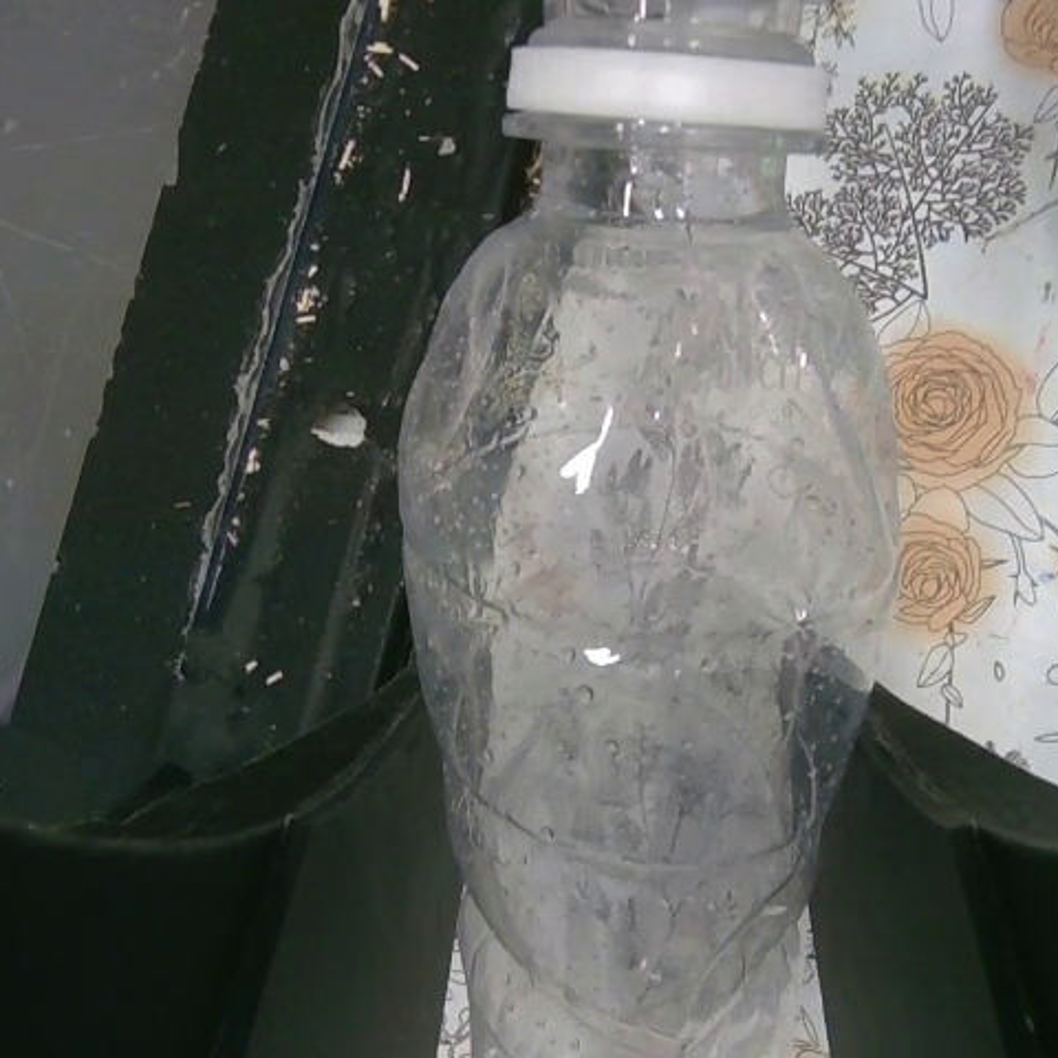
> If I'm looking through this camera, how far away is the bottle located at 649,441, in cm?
~7.7 centimetres
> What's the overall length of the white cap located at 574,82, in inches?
~1.1 inches
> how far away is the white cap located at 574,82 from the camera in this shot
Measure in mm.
~75 millimetres
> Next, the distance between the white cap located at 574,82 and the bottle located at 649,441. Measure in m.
~0.032 metres
